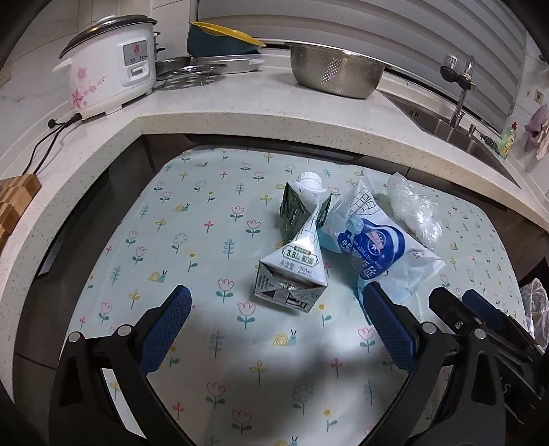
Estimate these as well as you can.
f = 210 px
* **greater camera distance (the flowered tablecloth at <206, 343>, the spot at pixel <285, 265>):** flowered tablecloth at <206, 343>
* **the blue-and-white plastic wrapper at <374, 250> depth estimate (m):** 0.159
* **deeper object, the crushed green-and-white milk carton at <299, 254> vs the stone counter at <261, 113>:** stone counter
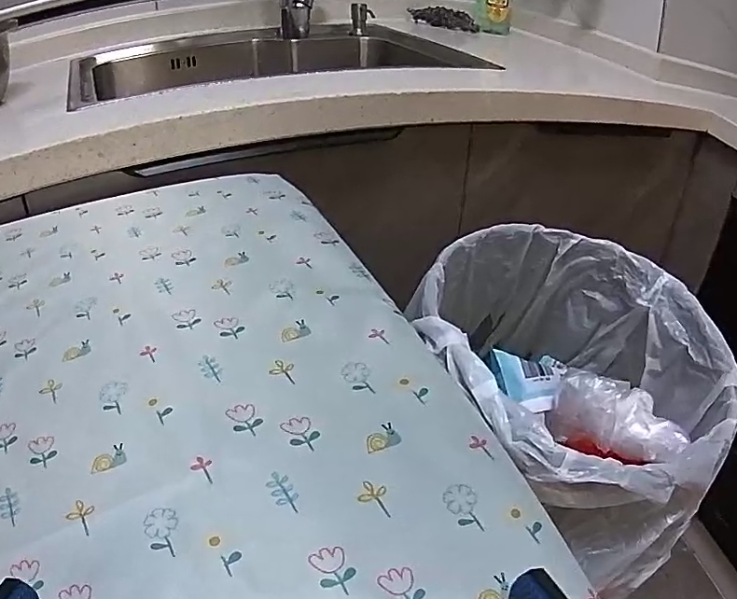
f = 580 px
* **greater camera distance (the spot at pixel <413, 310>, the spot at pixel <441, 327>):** spot at pixel <413, 310>
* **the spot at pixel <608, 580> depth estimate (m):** 0.313
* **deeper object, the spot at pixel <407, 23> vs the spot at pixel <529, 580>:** spot at pixel <407, 23>
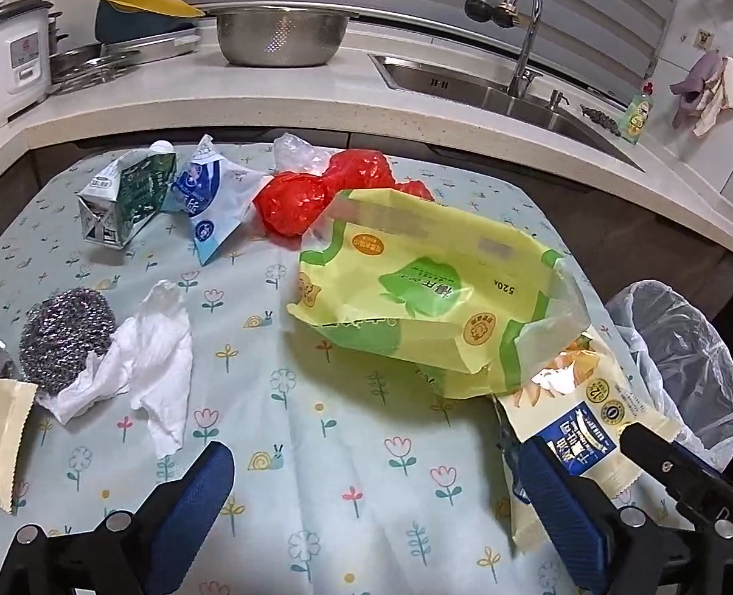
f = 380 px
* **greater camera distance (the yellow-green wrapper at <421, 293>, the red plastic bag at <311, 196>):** red plastic bag
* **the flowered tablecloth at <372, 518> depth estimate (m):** 0.164
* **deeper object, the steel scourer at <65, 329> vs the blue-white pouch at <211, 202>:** blue-white pouch
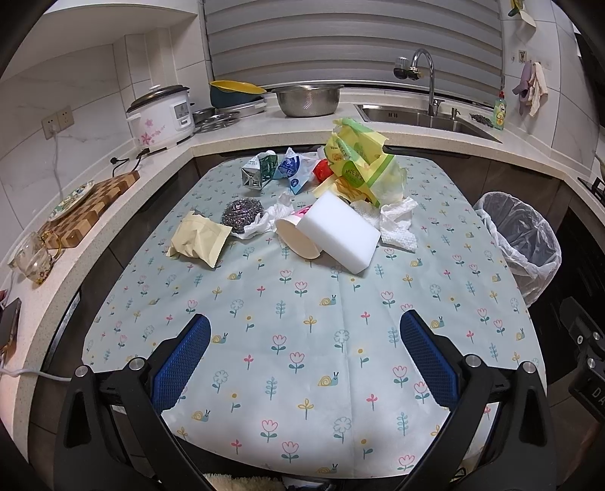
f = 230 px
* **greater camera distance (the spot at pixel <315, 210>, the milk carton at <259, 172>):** milk carton at <259, 172>
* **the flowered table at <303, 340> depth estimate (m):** 0.237
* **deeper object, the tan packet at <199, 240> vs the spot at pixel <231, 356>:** tan packet at <199, 240>
